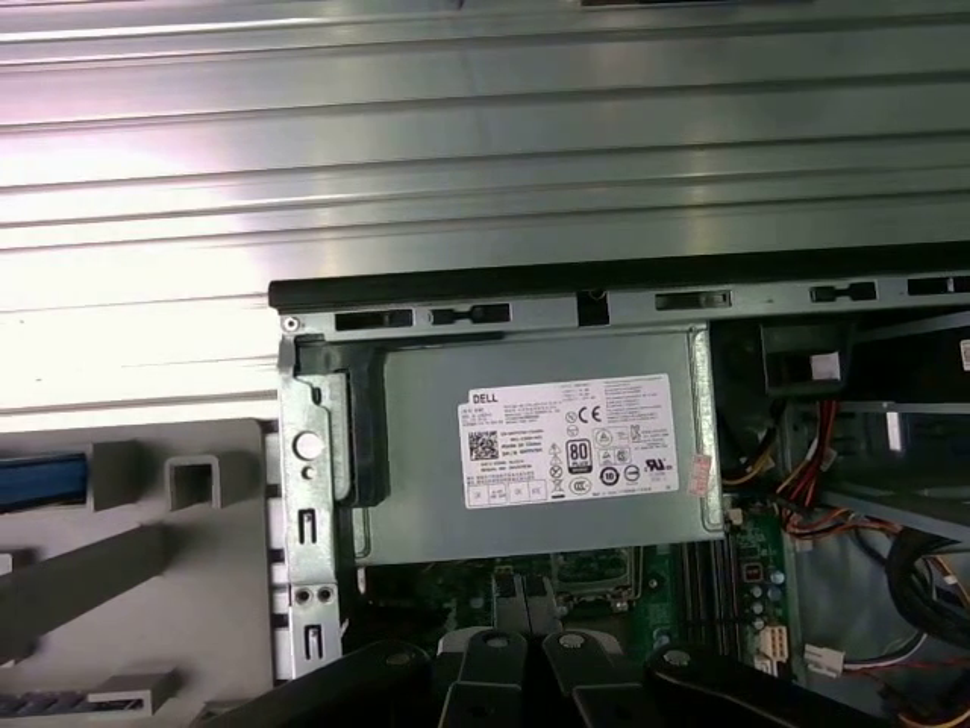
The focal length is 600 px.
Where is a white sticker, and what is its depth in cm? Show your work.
Pixel: (594, 439)
Endpoints: (462, 450), (674, 432)
Size in pixels = sqrt((674 - 462)**2 + (450 - 432)**2) = 213 px
Actual size ~ 7.7 cm
Depth = focal length * actual size / size in pixels = 600 * 7.7 / 213 = 21.7 cm
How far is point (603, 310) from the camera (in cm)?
21.0
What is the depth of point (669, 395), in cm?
21.8
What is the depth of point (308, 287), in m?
0.205
